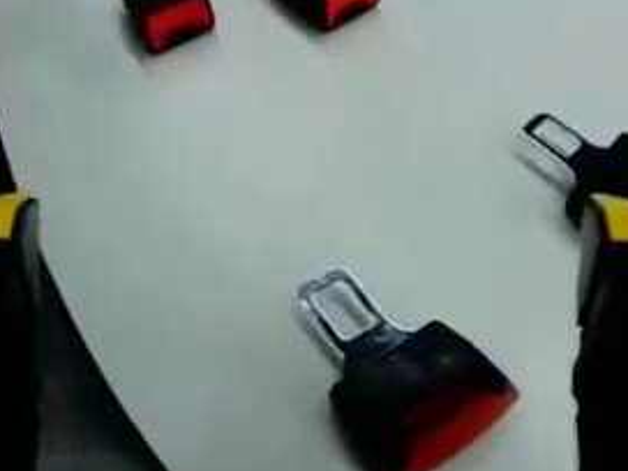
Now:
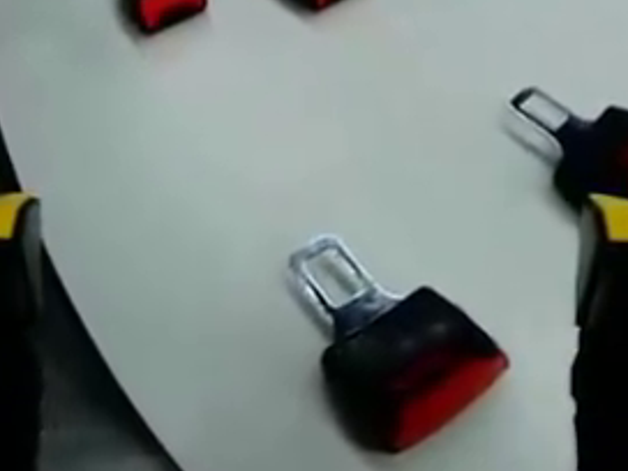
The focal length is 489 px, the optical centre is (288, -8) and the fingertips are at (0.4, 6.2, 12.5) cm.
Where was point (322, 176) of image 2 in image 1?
[331, 204]
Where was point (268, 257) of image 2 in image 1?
[277, 287]
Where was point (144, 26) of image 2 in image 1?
[150, 46]
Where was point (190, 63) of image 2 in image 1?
[198, 83]
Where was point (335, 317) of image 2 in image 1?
[345, 350]
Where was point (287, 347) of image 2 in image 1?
[295, 378]
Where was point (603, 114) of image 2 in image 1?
[617, 141]
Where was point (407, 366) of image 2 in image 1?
[416, 399]
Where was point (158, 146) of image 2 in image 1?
[165, 169]
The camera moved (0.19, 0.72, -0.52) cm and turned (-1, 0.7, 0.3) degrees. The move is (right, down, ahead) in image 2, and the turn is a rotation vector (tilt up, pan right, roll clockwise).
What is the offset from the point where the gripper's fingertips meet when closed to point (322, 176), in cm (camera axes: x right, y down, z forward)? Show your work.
Match in image 1: (331, 204)
Lens distortion: too large to triangulate
Estimated depth ≈ 20.7 cm
Right of the camera ≈ 1.5 cm
Down from the camera ≈ 8.2 cm
From the fingertips = (right, down, depth) − fingertips = (1.5, 8.2, 20.7) − (0.4, 6.2, 12.5) = (1.1, 2.0, 8.2) cm
Between the fingers? no
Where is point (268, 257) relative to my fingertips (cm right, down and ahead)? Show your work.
Match in image 1: (277, 287)
Lens distortion: too large to triangulate
Estimated depth ≈ 17.5 cm
Right of the camera ≈ -0.8 cm
Down from the camera ≈ 10.6 cm
From the fingertips = (right, down, depth) − fingertips = (-0.8, 10.6, 17.5) − (0.4, 6.2, 12.5) = (-1.2, 4.4, 5.0) cm
Between the fingers? no
